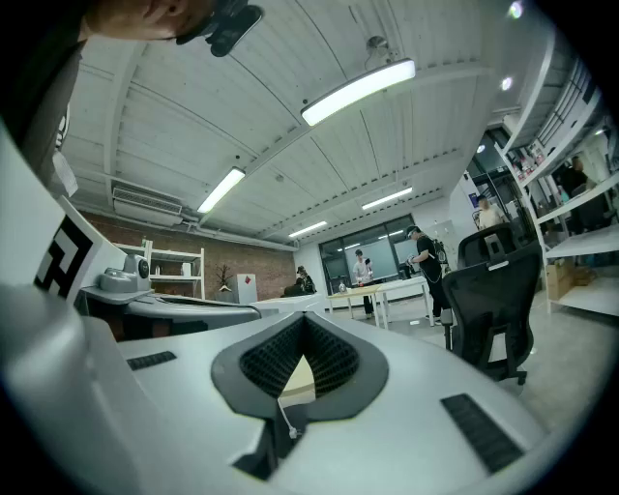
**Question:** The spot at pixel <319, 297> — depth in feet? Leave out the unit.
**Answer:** 2.9

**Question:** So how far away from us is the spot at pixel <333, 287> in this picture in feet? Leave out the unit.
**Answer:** 17.5

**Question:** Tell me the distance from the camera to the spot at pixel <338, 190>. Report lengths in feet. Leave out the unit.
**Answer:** 10.2

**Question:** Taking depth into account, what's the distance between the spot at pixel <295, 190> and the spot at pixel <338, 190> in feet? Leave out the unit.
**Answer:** 3.1

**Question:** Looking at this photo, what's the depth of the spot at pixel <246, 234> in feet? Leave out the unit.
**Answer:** 14.7

